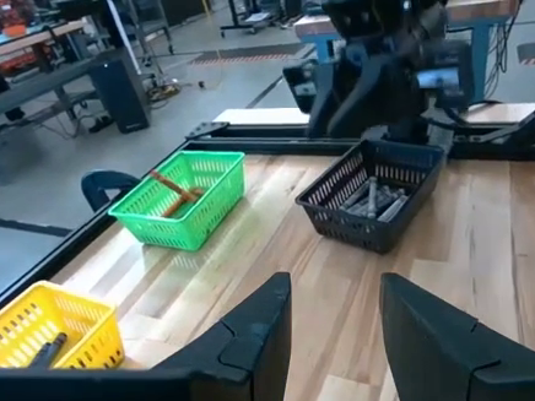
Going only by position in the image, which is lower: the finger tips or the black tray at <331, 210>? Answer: the finger tips
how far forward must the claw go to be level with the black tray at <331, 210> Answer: 28.2 centimetres
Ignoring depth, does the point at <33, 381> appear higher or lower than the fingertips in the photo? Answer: lower
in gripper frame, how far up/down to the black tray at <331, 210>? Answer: down: 6.7 centimetres
